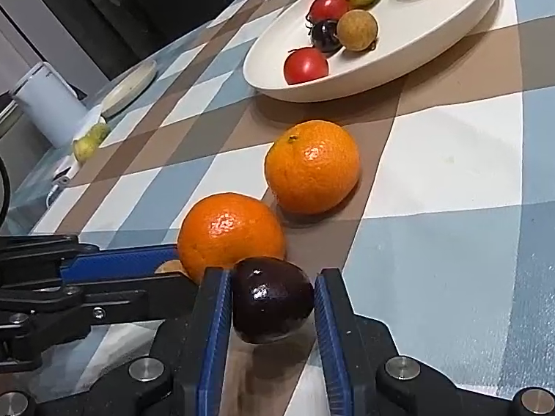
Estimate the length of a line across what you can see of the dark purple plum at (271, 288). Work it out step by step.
Actual span ≈ 2.4 cm
Edge pixels: (269, 257), (276, 339)
Apparent span = sqrt((276 - 269)^2 + (339 - 257)^2) = 82 px
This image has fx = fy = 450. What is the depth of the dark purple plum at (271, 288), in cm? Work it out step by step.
Distance from the camera = focal length * actual span / apparent span = 450 * 2.4 / 82 = 13.2 cm
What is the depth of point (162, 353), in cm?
8.8
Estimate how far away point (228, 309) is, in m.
0.112
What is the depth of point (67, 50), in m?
3.021
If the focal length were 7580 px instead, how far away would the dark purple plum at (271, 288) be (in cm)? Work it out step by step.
Distance from the camera = focal length * actual span / apparent span = 7580 * 2.4 / 82 = 221.9 cm
